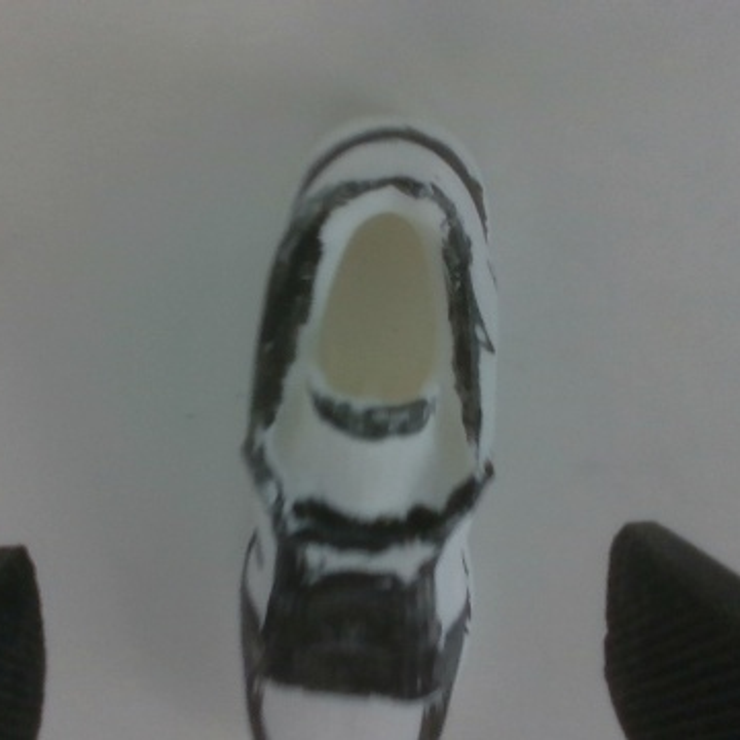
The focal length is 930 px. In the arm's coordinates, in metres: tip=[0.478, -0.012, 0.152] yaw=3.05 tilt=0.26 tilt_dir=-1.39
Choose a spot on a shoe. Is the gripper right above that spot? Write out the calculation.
Shoe: pixel (366, 442)
Where the gripper would land: (344, 493)
Gap right in the image: about 0.005 m
Gap up in the image: about 0.010 m
Image right, in the arm's axes = (cos(yaw), sin(yaw)) = (cos(3.05), sin(3.05)) = (-0.996, 0.091)
Image up, in the arm's axes = (-sin(yaw), cos(yaw)) = (-0.091, -0.996)
Move = gap right * image right + gap up * image up = 0.005 * (-0.996, 0.091) + 0.010 * (-0.091, -0.996) = (-0.006, -0.010) m
Goal = tip + move = (0.478, -0.012) + (-0.006, -0.010) = (0.472, -0.022) m
Length of the move = sqrt((-0.006)^2 + (-0.010)^2) = 0.012 m
Lined up (within 0.02 m)? 0.012 < 0.02, so yes
